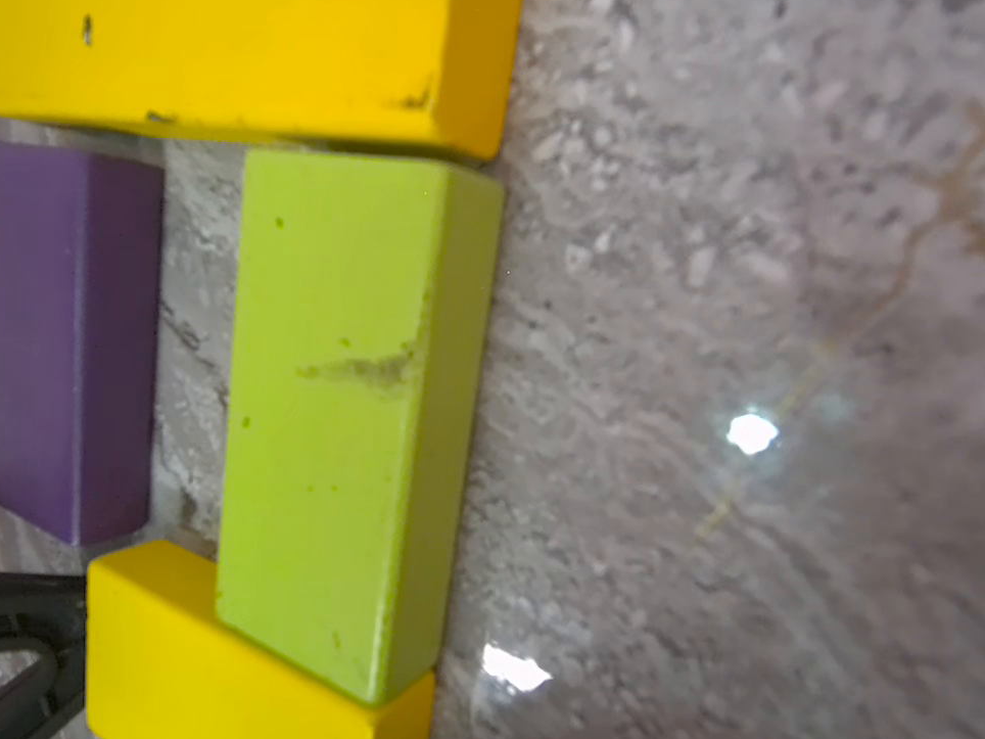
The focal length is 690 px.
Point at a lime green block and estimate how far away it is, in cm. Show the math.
Position in the image: (365, 235)
Opposite edges: (335, 685), (376, 157)
Size in pixels = √((376 − 335)² + (685 − 157)²) = 530 px
Physical size ≈ 5.9 cm
Depth = focal length × physical size ÷ size in pixels = 690 × 5.9 ÷ 530 = 7.7 cm
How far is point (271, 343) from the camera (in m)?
0.087
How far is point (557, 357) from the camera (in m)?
0.083
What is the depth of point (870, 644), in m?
0.069
